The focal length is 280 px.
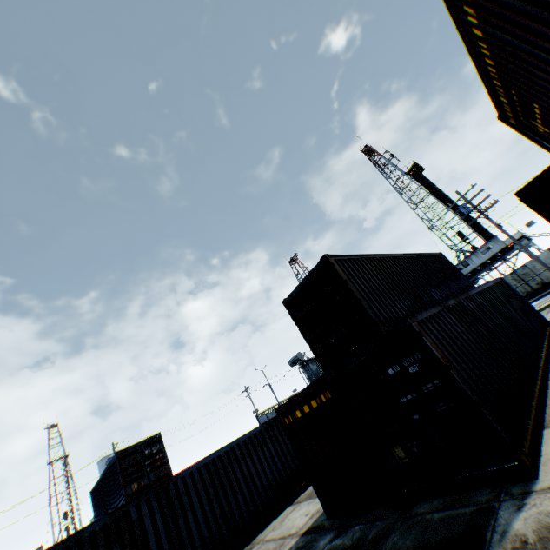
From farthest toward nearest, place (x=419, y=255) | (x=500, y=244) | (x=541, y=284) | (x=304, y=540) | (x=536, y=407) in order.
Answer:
1. (x=500, y=244)
2. (x=541, y=284)
3. (x=419, y=255)
4. (x=304, y=540)
5. (x=536, y=407)

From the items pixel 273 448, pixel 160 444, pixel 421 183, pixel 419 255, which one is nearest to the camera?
pixel 273 448

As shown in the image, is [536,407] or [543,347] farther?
[543,347]

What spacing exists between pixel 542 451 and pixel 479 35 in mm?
6836

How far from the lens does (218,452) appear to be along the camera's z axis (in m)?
10.7

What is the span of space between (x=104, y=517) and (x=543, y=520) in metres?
10.3

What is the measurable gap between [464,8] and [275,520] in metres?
14.2

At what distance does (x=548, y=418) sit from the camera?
5701mm

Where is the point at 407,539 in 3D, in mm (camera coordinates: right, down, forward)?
(2268, 4521, 4755)

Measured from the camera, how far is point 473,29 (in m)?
4.06

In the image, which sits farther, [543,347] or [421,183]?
[421,183]

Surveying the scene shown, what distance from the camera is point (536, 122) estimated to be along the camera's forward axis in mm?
5757

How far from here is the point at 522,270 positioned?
31281mm

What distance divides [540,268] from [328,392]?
36147 millimetres

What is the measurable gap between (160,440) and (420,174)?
173ft

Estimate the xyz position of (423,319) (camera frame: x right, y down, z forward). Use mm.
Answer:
(3257, 974, 6069)

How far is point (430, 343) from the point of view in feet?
17.6

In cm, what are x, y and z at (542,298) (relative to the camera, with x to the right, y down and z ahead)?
(2618, 232, 2713)

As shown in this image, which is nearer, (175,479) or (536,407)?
(536,407)

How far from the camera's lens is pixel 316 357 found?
9.27 metres

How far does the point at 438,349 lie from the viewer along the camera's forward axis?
5370 millimetres

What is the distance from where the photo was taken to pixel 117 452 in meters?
16.2

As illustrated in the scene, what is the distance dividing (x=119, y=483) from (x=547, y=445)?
790 inches
